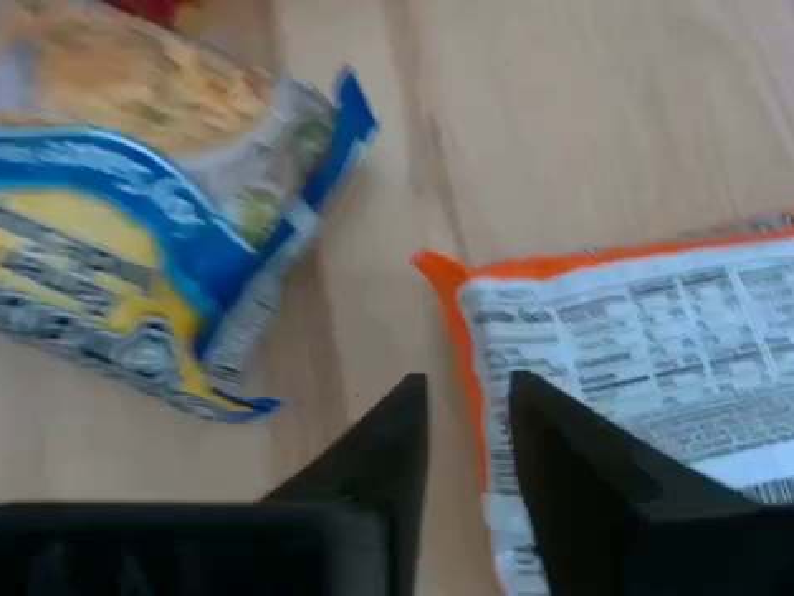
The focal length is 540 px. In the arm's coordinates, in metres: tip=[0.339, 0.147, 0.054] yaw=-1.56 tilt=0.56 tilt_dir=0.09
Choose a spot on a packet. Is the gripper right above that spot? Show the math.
Packet: at (116, 179)
Spot straight below the gripper: (459, 397)
Gap right in the picture ≈ -0.095 m
Gap up in the picture ≈ 0.059 m
Picture right, in the arm's axes = (cos(yaw), sin(yaw)) = (cos(-1.56), sin(-1.56)) = (0.011, -1.000)
Picture up, in the arm's axes = (-sin(yaw), cos(yaw)) = (1.000, 0.011)
Move = gap right × picture right + gap up × picture up = -0.095 × (0.011, -1.000) + 0.059 × (1.000, 0.011) = (0.058, 0.096) m
New position = tip + move = (0.339, 0.147) + (0.058, 0.096) = (0.397, 0.243) m
Distance to move = √(0.058² + 0.096²) = 0.112 m
Lined up (within 0.02 m)? 0.112 ≥ 0.02, so no
